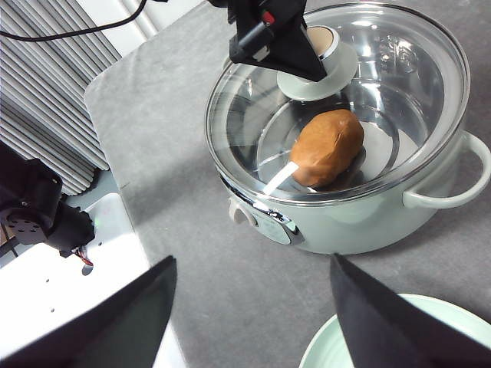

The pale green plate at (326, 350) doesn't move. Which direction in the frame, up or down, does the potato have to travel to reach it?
down
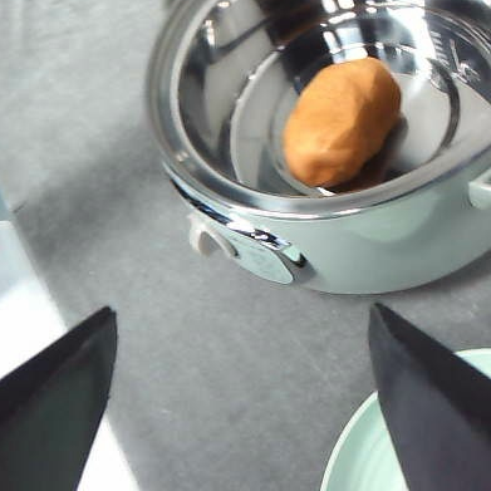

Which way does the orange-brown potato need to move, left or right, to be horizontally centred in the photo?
left
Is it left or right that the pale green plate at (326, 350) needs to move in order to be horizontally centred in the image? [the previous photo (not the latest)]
left
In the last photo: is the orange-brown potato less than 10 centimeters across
yes
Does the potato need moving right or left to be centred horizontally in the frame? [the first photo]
left
